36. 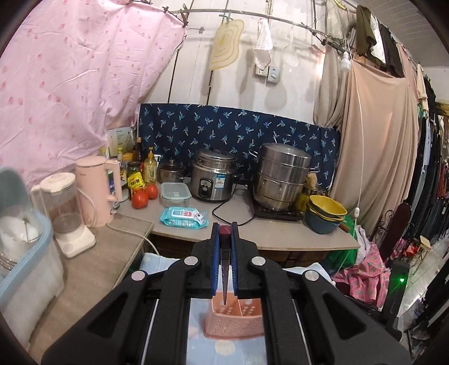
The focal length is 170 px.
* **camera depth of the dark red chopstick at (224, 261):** 11.4 centimetres
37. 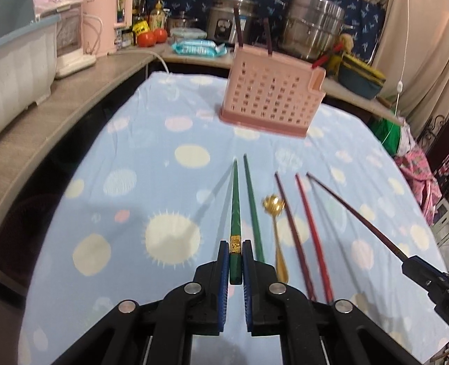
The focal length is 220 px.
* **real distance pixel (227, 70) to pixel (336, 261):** 68.6 centimetres
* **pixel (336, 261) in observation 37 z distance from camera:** 23.1 centimetres
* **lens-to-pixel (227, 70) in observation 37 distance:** 68.7 centimetres
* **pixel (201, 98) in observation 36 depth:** 109.9 centimetres
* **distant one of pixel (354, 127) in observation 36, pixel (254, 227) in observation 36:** pixel (354, 127) in observation 36
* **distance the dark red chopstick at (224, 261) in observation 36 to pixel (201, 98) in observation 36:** 118.3 centimetres
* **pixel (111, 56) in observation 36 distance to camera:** 55.9 centimetres
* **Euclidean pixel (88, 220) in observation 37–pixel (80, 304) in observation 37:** 9.8 centimetres
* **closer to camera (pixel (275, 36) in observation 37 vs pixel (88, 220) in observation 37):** pixel (88, 220) in observation 37
